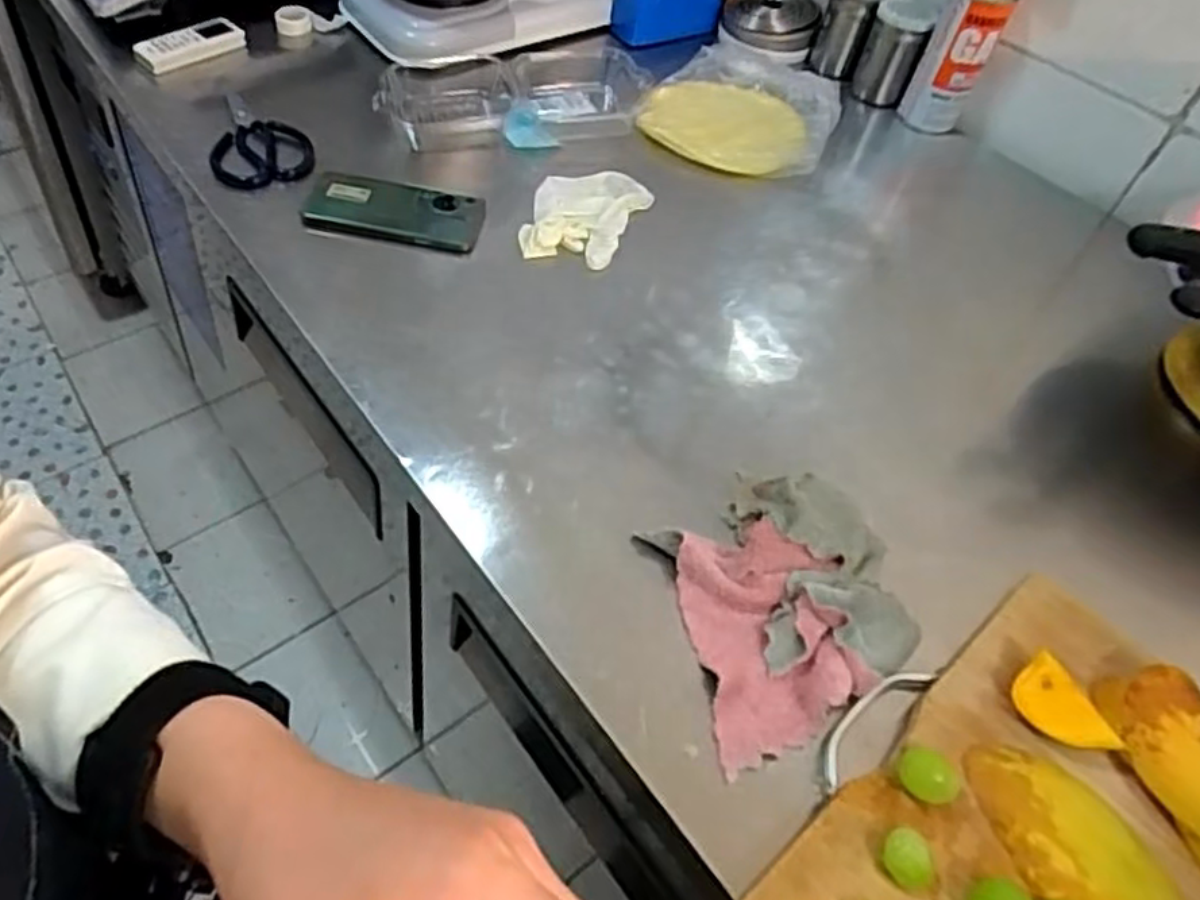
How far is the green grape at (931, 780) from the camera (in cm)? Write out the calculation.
Opposite edges: (894, 776), (959, 776)
True size across the view ≈ 3.7 cm
Size in pixels = 959 − 894 = 65 px
Focal length ≈ 870 px
Distance from the camera = focal length × true size ÷ size in pixels = 870 × 3.7 ÷ 65 = 49.5 cm
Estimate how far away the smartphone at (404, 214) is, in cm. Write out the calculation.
Opposite edges: (306, 197), (482, 228)
True size across the view ≈ 17.3 cm
Size in pixels = √((482 − 306)² + (228 − 197)²) = 179 px
Distance from the camera = focal length × true size ÷ size in pixels = 870 × 17.3 ÷ 179 = 84.1 cm
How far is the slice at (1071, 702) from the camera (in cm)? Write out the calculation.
Opposite edges: (1031, 657), (1119, 751)
True size across the view ≈ 7.6 cm
Size in pixels = √((1119 − 1031)² + (751 − 657)²) = 129 px
Distance from the camera = focal length × true size ÷ size in pixels = 870 × 7.6 ÷ 129 = 51.3 cm
